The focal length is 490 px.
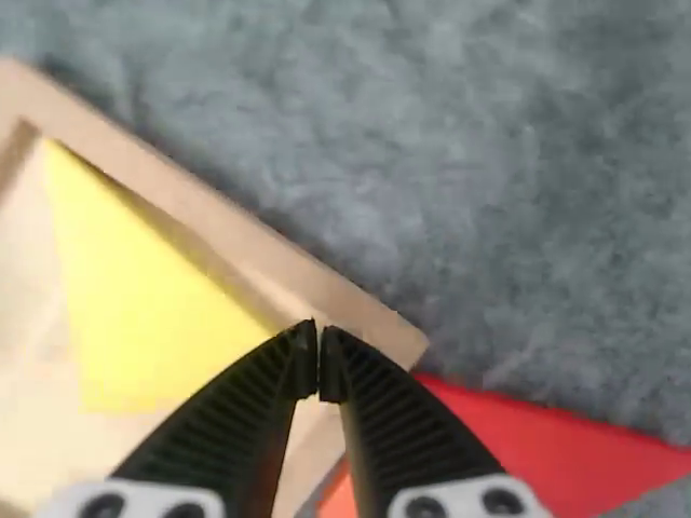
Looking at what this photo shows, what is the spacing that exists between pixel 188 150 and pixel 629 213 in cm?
12.0

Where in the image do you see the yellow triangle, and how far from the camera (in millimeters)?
[140, 313], 126 millimeters

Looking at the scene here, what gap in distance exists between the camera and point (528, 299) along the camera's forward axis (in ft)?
0.460

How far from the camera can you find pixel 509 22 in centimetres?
12.3

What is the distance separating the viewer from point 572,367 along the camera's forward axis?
14.6 cm

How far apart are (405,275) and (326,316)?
2.5 cm

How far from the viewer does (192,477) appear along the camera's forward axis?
3.13 inches

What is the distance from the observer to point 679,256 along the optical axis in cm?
14.1

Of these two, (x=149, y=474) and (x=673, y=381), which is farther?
(x=673, y=381)

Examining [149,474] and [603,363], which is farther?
[603,363]

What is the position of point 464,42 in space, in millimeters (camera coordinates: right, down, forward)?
(31, -53, 123)

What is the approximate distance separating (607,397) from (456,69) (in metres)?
0.107

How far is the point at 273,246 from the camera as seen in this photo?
12.3cm

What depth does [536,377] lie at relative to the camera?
0.146 metres

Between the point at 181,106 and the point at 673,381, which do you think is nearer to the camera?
the point at 181,106

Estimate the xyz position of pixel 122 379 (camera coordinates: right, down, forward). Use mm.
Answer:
(-58, 34, 131)

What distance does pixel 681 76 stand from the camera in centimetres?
12.9

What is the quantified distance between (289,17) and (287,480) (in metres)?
0.123
